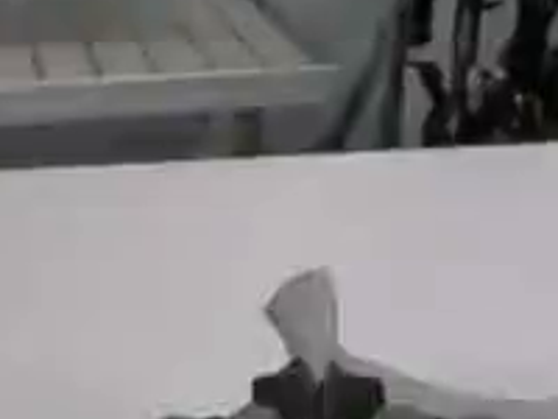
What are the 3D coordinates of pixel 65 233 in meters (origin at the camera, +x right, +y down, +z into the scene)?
(-0.113, 0.012, 0.487)

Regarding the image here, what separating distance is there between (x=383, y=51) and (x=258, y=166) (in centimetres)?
36.0

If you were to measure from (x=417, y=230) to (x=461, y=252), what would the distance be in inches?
1.23

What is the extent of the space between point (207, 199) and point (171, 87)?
401 mm

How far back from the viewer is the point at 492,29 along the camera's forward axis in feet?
3.724

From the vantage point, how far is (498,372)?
395 millimetres

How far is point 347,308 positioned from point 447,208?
134 mm

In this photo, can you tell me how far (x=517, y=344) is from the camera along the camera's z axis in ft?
1.365

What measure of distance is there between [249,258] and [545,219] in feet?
0.592

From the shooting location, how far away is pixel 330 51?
0.998 m

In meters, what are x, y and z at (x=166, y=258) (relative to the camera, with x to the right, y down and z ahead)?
(-0.057, 0.024, 0.469)

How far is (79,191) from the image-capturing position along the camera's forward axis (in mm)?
535

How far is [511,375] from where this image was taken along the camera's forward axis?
0.394 m

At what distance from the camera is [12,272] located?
0.445 m

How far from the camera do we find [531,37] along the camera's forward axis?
3.459 feet

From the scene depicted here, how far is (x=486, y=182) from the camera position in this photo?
1.895 feet

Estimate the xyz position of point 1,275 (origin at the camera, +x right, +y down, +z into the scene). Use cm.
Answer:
(-13.3, 3.1, 44.2)

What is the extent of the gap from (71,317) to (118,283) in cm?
3.6
